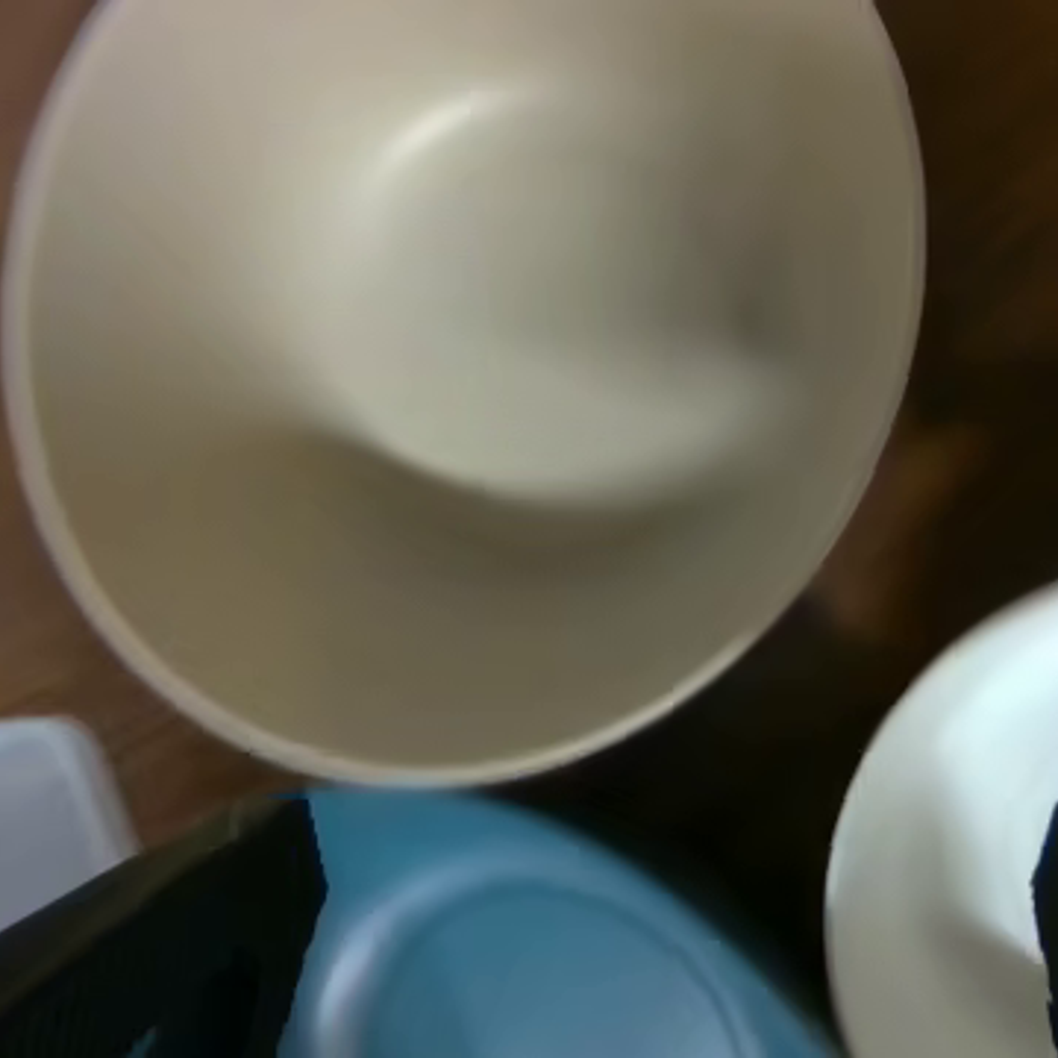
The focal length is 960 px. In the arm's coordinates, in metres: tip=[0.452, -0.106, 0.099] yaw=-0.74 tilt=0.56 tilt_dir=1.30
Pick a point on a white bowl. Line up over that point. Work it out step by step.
White bowl: at (459, 304)
Going straight down, the gripper lands at: (806, 726)
Error right in the image ≈ -0.077 m
Error up in the image ≈ 0.092 m
Image right, in the arm's axes = (cos(yaw), sin(yaw)) = (cos(-0.74), sin(-0.74)) = (0.738, -0.674)
Image up, in the arm's axes = (-sin(yaw), cos(yaw)) = (0.674, 0.738)
Move = error right · image right + error up · image up = -0.077 · (0.738, -0.674) + 0.092 · (0.674, 0.738) = (0.005, 0.120) m
Target = tip + move = (0.452, -0.106) + (0.005, 0.120) = (0.457, 0.014) m
Distance to move = √(0.005² + 0.120²) = 0.120 m
Lined up before the move (within 0.02 m)? 0.120 ≥ 0.02, so no
